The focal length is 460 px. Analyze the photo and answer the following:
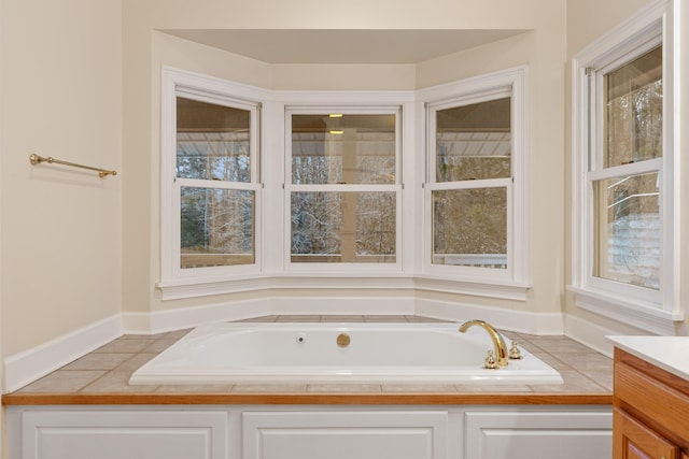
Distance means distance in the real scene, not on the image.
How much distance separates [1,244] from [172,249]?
3.18 feet

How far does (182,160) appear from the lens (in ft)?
8.65

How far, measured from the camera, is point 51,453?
5.30ft

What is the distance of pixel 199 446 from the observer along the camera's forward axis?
161 centimetres

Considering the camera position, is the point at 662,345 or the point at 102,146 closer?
the point at 662,345

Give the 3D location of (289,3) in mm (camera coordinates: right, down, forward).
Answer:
(-299, -1220, 2475)

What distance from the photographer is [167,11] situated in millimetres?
2461

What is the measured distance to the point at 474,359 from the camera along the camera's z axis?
2.24 meters

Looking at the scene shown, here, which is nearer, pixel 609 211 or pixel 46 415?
pixel 46 415

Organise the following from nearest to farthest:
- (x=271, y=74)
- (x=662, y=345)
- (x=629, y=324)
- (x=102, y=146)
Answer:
(x=662, y=345) < (x=629, y=324) < (x=102, y=146) < (x=271, y=74)

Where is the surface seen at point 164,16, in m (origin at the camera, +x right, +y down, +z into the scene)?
(-0.97, -1.14, 2.46)

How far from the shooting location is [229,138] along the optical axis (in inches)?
111

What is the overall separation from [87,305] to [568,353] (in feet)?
7.42

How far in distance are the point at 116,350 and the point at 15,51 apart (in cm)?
133

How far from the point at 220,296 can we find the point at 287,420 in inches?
49.1

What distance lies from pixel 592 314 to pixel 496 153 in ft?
3.39

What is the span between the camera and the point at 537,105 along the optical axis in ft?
8.16

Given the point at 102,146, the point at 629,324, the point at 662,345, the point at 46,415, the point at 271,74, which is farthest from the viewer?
the point at 271,74

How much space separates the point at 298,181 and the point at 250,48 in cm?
84

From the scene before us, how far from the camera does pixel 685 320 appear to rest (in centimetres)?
162

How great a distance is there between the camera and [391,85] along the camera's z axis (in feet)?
9.52

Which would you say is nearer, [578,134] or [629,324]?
[629,324]

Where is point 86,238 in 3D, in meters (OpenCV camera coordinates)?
(-1.20, 0.04, 2.14)
